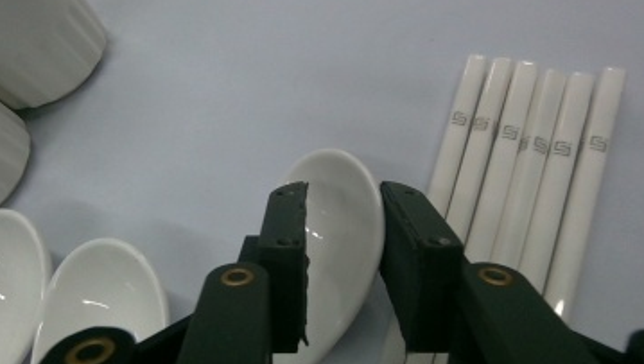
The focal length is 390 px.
As far as I can tell, the point at 103,187 is 15.1 centimeters from the camera.
Out of the chopsticks located at 524,156 and the point at 422,85, closest to the camera is the chopsticks located at 524,156.
The estimated distance from the chopsticks located at 524,156 to the point at 422,85 is 4.6 centimeters.
Seen from the camera, the point at 191,309 lies at a depth of 12.1 centimeters.
Seen from the camera, the point at 54,214 lies at a depth of 14.9 centimeters.
The distance between the lens and the point at 329,56 is 16.3 centimeters.
